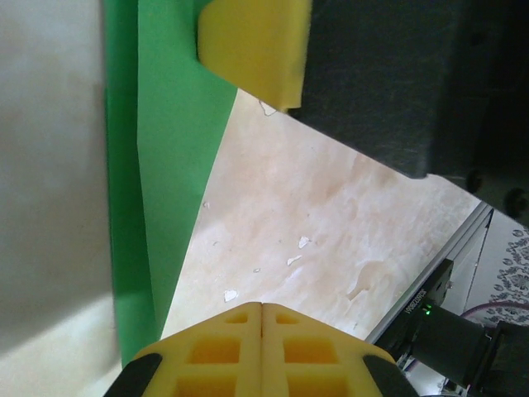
How much more must the gripper move forward for its fingers to be level with the green light at 427,309? -> I'd say 18.7 cm.
How far away from the fingertips is the black housing at 442,335? -> 30.3 cm, roughly.
If the gripper were to line up with the green light at 427,309, would it shift left or right? -> It's right for the green light at 427,309.
